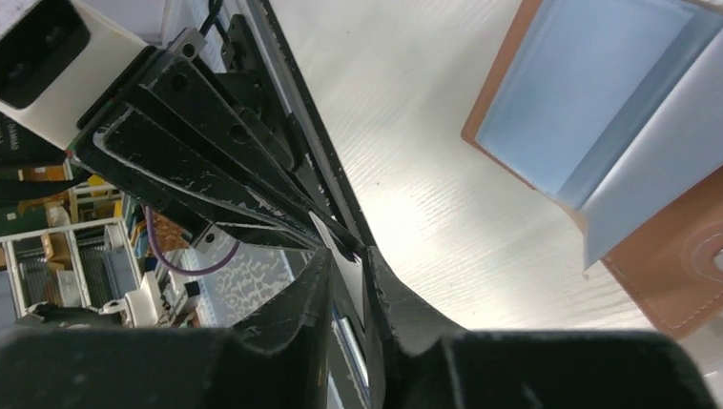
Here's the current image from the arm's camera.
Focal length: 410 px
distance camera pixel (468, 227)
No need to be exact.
approx. 11 inches
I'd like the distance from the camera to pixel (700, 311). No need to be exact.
approx. 6 inches
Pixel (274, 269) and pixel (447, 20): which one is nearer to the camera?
pixel (447, 20)
